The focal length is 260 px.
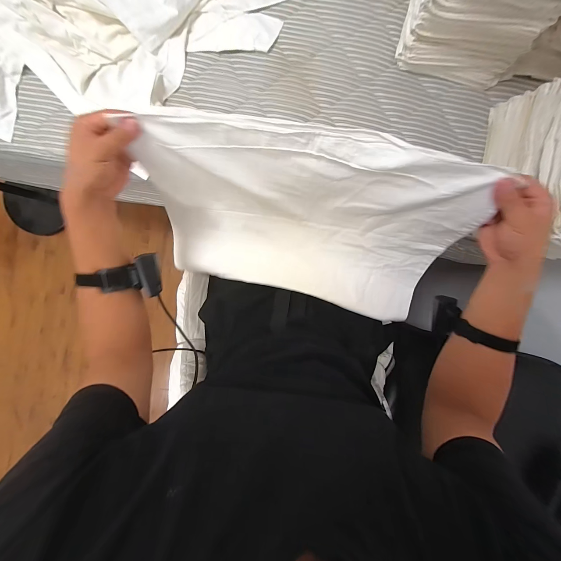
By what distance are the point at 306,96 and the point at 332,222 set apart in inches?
10.16

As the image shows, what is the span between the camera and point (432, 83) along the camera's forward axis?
20.21 inches

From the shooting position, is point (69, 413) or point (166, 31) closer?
point (69, 413)

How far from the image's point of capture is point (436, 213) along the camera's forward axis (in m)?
0.40

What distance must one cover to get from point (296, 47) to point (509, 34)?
0.36 m

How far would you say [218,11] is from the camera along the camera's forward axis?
508mm

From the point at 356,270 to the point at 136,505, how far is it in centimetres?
48.0

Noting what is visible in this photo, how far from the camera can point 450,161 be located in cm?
33.2

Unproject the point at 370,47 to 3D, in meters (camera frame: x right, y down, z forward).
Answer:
(0.183, -0.474, 0.519)

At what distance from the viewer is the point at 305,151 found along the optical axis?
1.270ft

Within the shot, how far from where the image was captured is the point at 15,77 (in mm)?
502

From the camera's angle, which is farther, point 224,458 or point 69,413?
point 69,413

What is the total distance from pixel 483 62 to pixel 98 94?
2.371ft

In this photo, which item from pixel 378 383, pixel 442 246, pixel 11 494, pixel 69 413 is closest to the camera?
pixel 11 494

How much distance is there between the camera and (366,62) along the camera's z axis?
20.36 inches

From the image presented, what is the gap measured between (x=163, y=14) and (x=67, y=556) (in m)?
0.72

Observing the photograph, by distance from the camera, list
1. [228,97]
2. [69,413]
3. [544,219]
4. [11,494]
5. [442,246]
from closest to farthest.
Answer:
[11,494]
[69,413]
[544,219]
[442,246]
[228,97]

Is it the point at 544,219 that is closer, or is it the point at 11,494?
the point at 11,494

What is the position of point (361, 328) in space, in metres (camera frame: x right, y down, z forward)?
(0.170, 0.101, 0.536)

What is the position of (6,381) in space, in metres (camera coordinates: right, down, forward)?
(-1.403, 0.518, 1.310)

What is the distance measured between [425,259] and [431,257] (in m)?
0.01

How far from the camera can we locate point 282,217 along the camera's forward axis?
1.706 ft

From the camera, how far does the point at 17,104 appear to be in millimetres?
504
